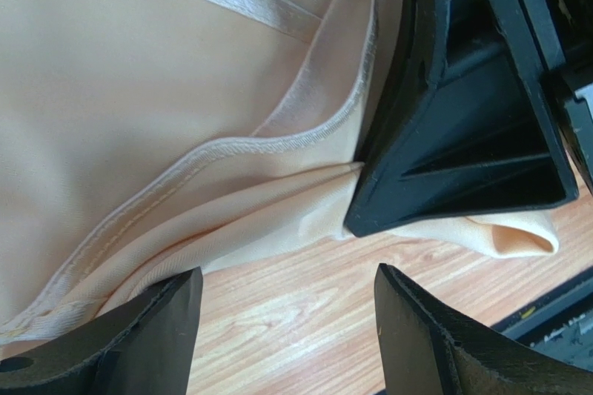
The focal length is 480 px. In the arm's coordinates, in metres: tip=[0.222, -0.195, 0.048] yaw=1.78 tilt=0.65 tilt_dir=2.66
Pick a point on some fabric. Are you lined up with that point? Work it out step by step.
Fabric: at (107, 94)
Spot straight below the gripper: (260, 247)
Error right in the picture ≈ -0.043 m
Error up in the picture ≈ 0.053 m
Picture right, in the arm's axes = (cos(yaw), sin(yaw)) = (cos(1.78), sin(1.78)) = (-0.208, 0.978)
Picture up, in the arm's axes = (-sin(yaw), cos(yaw)) = (-0.978, -0.208)
Move = error right × picture right + error up × picture up = -0.043 × (-0.208, 0.978) + 0.053 × (-0.978, -0.208) = (-0.043, -0.053) m
New position = tip + move = (0.222, -0.195) + (-0.043, -0.053) = (0.179, -0.248) m
Length of the move = √((-0.043)² + (-0.053)²) = 0.068 m
Lined up (within 0.02 m)? 0.068 ≥ 0.02, so no
